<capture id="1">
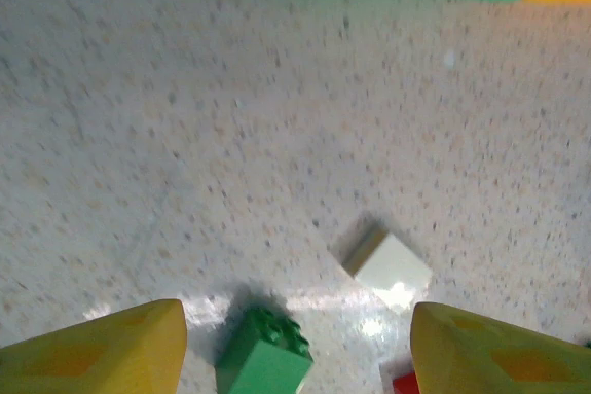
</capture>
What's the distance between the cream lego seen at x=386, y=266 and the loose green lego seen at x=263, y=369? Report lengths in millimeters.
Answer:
81 millimeters.
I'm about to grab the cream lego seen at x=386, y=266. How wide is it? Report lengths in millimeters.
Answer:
30 millimeters.
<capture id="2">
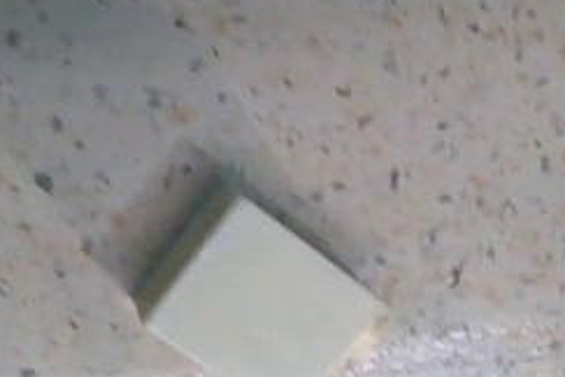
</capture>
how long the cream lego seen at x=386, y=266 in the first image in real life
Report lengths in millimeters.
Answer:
44 millimeters.
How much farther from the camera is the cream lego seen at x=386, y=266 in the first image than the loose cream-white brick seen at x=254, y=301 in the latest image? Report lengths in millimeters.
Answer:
38 millimeters.
